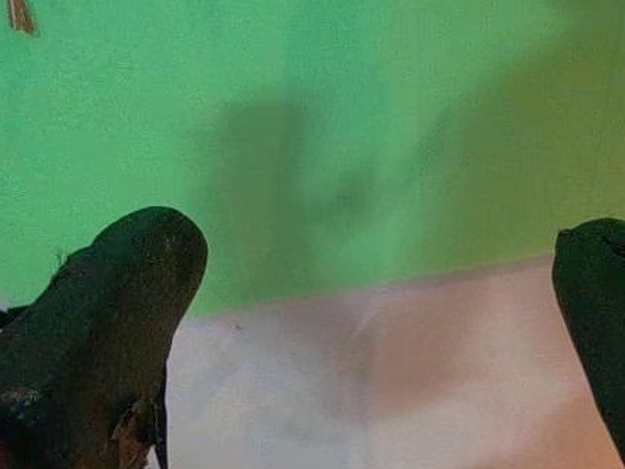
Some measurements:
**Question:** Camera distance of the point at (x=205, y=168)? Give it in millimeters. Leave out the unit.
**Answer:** 342

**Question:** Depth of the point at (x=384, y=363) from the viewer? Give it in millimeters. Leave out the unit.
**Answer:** 477

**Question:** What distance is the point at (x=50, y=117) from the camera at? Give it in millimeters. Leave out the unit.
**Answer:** 310

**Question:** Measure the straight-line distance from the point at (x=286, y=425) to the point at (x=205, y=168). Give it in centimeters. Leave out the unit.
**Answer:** 27.1

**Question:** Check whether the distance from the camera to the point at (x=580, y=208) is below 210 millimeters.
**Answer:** no

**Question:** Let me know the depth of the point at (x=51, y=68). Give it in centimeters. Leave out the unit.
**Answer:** 29.3

